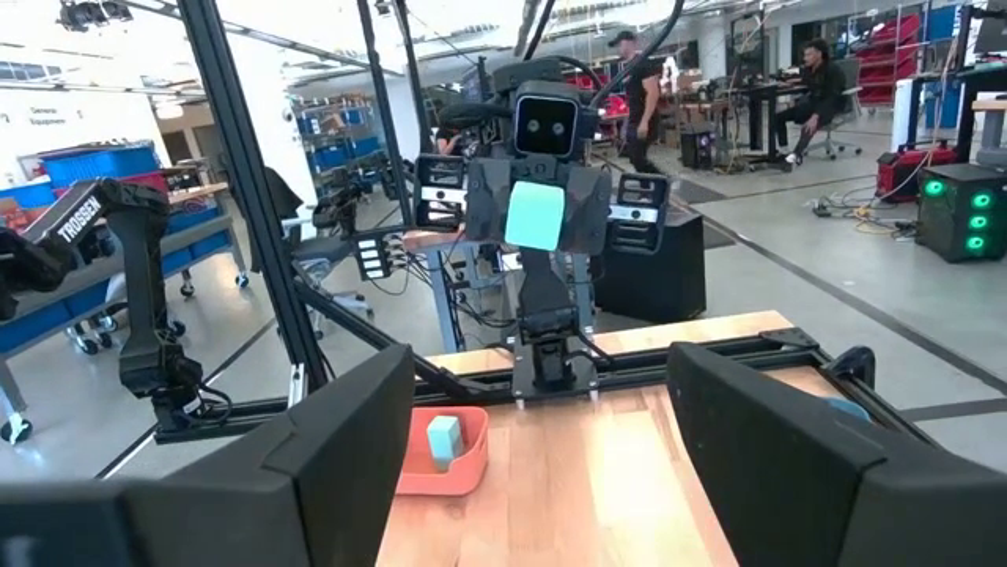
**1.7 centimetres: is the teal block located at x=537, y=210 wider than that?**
yep

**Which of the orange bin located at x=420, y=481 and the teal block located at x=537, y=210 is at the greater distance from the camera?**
the orange bin

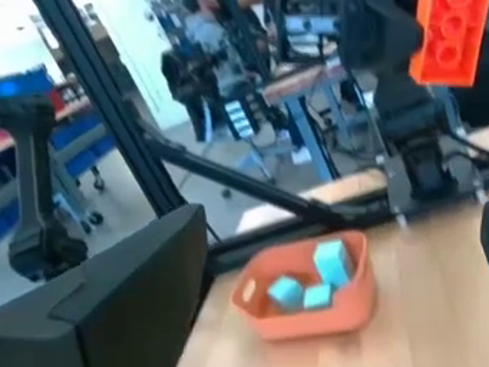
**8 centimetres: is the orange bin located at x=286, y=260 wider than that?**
yep

